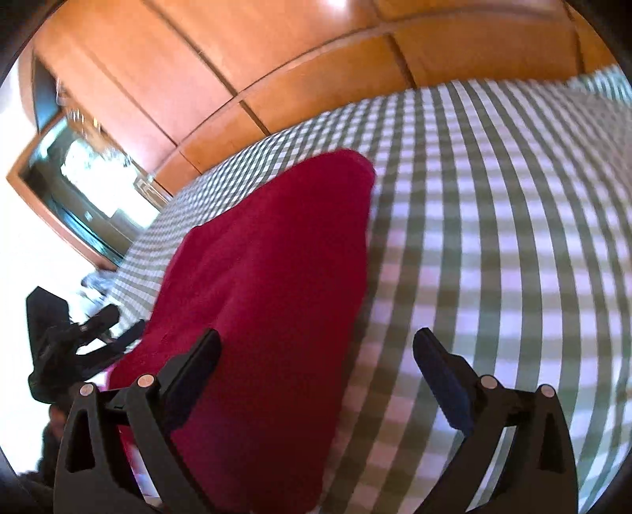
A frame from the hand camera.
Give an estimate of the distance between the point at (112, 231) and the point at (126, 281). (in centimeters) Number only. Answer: 312
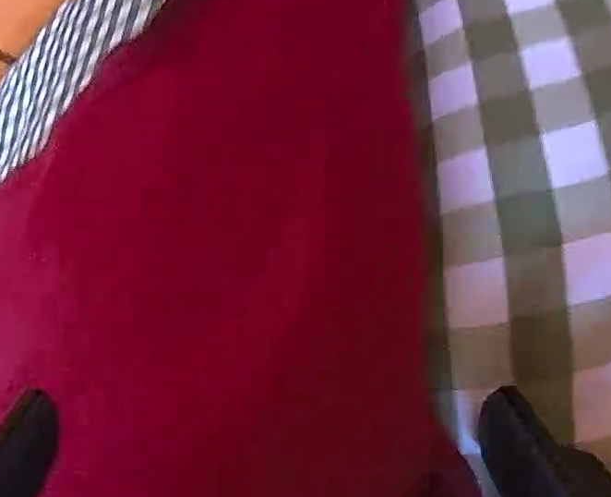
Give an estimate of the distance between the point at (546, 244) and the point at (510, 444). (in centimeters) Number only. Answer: 6
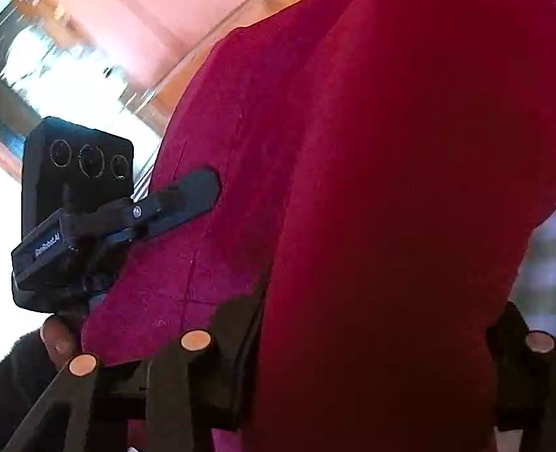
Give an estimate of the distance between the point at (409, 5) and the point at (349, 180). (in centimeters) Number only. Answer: 4
